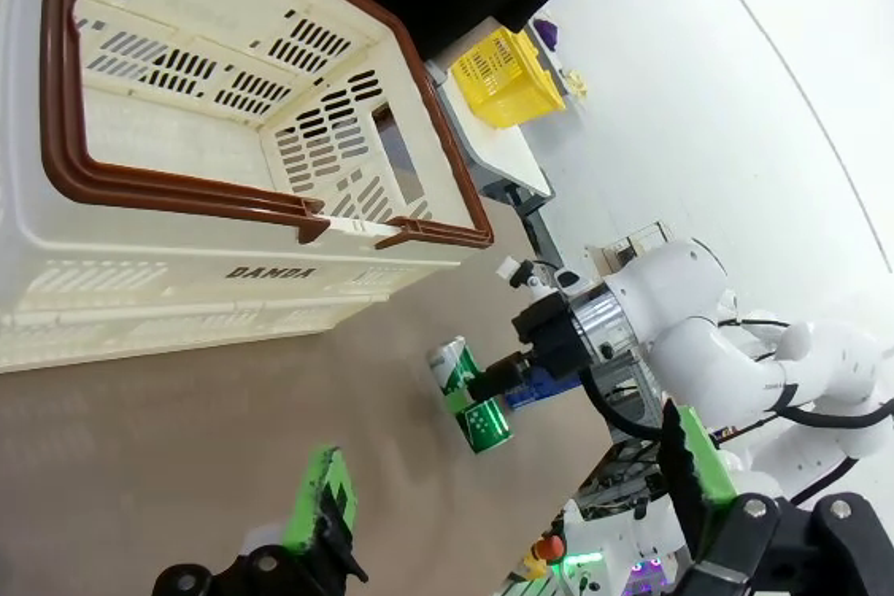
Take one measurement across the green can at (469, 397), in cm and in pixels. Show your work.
Physical size ≈ 13.7 cm
Opposite edges: (441, 345), (495, 445)
Size in pixels = √((495 - 441)² + (445 - 345)²) = 114 px
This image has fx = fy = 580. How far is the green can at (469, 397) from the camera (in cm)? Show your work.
Distance = focal length · physical size / size in pixels = 580 · 13.7 / 114 = 69.7 cm
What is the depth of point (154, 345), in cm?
36.4
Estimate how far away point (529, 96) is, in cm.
161.4
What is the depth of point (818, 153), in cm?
386.5
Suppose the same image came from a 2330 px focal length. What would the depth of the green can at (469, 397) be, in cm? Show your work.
Distance = focal length · physical size / size in pixels = 2330 · 13.7 / 114 = 280.0 cm
